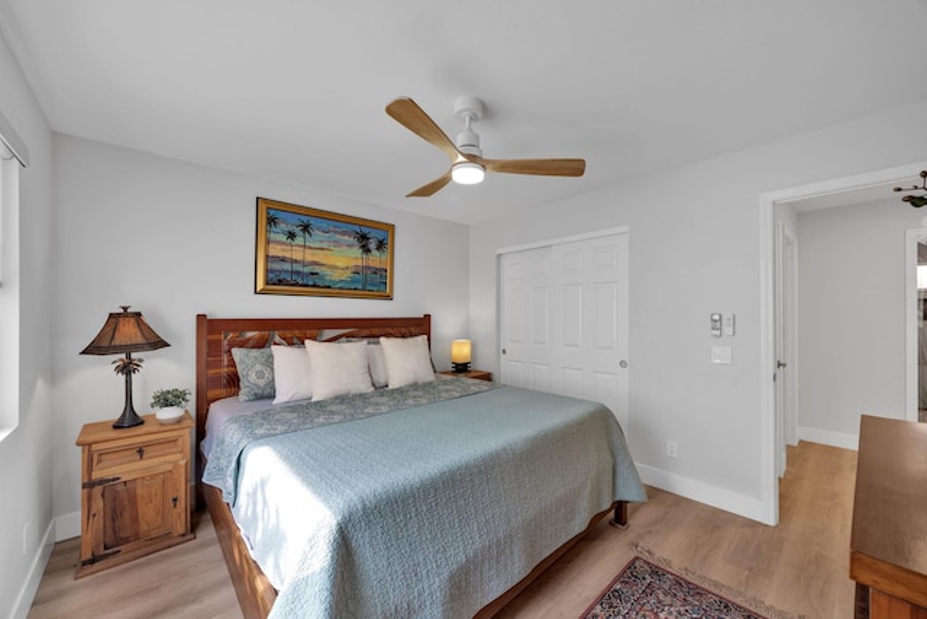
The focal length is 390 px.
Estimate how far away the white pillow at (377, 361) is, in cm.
320.1
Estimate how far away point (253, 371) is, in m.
2.74
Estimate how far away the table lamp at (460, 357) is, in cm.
421.9
